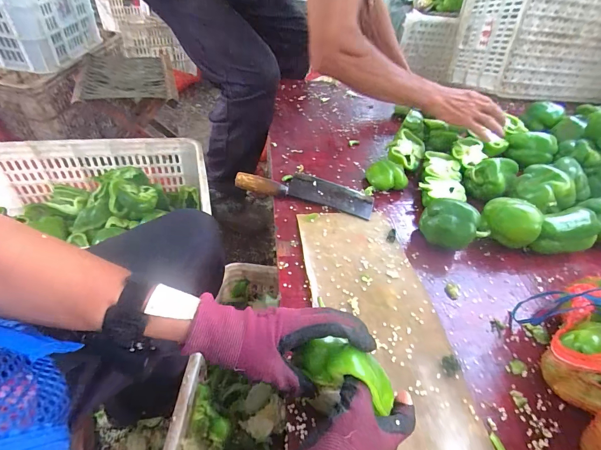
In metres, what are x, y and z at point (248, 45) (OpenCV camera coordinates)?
(-0.105, -0.364, 0.662)

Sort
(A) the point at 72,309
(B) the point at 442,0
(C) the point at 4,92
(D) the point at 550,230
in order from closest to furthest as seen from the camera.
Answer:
(A) the point at 72,309, (D) the point at 550,230, (C) the point at 4,92, (B) the point at 442,0

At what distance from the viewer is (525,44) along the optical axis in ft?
2.719

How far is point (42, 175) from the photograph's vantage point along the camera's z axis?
75.7 centimetres

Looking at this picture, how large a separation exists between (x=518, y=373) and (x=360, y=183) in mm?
400

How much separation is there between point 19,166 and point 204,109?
0.668 m

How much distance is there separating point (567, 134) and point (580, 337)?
0.533 meters

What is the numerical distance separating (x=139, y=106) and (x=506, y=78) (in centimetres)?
102.4

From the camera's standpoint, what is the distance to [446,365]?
1.391 feet

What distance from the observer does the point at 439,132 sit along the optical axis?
2.351ft

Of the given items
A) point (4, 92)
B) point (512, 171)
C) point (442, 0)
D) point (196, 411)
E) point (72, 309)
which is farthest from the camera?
point (442, 0)

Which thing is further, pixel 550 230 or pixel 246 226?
pixel 246 226

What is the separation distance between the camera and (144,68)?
92.7cm

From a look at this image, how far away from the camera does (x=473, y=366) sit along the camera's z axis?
0.436m

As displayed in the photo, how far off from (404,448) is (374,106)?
74.3cm

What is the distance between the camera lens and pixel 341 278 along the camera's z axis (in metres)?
0.504

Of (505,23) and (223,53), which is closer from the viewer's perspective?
(223,53)

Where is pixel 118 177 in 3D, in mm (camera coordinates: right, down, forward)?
(-419, -108, 752)

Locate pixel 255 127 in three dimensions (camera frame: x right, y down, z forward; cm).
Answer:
(-10.0, -21.6, 72.5)

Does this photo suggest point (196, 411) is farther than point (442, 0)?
No

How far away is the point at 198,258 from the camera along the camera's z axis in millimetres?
458

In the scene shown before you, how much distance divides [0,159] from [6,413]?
29.52 inches

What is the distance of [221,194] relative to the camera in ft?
3.029
